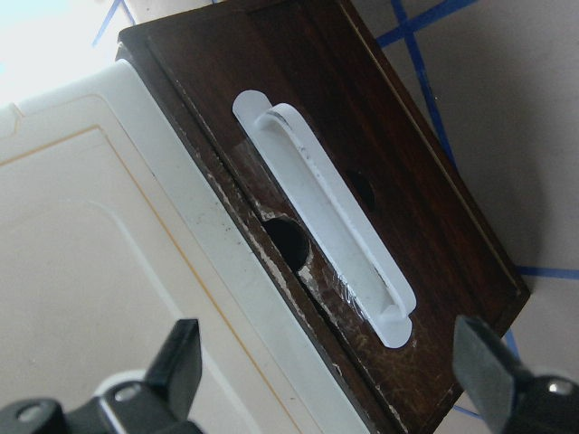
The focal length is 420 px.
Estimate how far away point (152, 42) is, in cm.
26.9
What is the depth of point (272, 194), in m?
0.280
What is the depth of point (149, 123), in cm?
26.7
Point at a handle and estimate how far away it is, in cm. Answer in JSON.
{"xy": [292, 153], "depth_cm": 27.5}
